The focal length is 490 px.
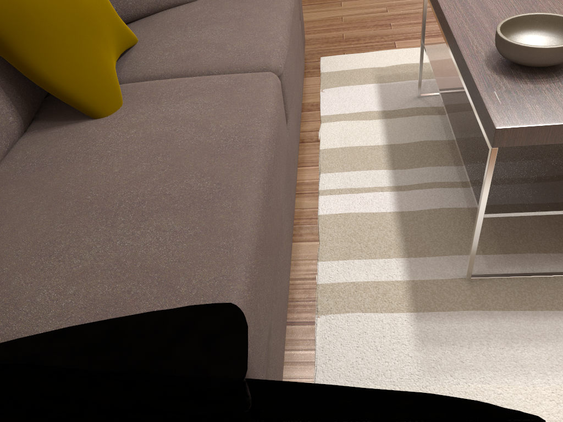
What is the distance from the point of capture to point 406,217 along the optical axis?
1731 millimetres

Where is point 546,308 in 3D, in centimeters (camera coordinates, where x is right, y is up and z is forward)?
(76, -28, 139)

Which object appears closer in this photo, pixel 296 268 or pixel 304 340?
pixel 304 340

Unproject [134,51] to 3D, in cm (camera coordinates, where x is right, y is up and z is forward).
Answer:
(-52, 56, 172)

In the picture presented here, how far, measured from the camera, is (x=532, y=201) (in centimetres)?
134

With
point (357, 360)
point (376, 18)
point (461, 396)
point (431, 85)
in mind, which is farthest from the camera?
point (376, 18)

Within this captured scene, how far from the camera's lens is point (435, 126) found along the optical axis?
211 centimetres

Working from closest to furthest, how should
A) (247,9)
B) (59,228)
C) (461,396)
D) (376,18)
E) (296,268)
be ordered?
(59,228), (461,396), (296,268), (247,9), (376,18)

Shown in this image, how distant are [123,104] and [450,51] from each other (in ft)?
3.37

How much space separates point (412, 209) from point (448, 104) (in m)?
0.40

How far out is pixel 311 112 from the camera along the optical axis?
2.33 metres

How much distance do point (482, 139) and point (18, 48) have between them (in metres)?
1.37

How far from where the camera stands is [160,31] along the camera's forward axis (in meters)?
1.79

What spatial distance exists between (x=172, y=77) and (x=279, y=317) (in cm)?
85

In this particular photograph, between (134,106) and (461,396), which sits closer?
(461,396)

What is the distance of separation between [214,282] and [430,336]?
76cm

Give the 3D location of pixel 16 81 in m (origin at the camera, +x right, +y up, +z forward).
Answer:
(-0.75, 0.37, 1.37)

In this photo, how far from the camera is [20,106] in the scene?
4.49 feet

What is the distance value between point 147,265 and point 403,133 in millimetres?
1465

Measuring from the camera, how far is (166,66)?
5.27 ft

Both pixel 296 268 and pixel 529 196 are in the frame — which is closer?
pixel 529 196

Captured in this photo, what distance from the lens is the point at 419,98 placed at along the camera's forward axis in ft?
7.50

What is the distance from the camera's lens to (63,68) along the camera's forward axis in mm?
1311
